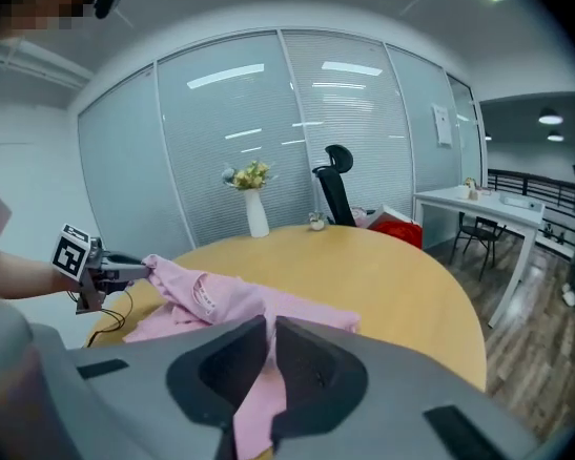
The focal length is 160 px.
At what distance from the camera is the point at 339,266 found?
1.328 feet

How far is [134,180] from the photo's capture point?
961mm

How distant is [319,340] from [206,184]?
50.85 inches

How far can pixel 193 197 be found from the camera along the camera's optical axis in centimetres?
112.2

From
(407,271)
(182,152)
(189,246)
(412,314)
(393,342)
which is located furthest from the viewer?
(189,246)

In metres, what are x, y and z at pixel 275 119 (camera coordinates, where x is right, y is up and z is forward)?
(-0.074, 0.838, 1.066)

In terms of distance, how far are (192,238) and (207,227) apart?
0.559 feet

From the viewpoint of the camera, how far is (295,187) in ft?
4.048

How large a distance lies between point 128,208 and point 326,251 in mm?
1616

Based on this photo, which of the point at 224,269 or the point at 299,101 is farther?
the point at 299,101

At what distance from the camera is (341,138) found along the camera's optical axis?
3.862 feet

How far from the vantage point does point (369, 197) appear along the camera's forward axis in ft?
4.440

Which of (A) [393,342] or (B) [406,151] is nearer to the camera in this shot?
(A) [393,342]

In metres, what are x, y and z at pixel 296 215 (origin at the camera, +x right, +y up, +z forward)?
(0.078, 0.116, 1.296)

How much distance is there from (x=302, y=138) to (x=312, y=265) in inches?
42.13

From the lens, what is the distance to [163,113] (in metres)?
0.884

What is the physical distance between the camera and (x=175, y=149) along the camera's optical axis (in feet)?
3.250

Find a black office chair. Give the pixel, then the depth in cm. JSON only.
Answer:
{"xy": [340, 183], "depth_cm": 75.9}
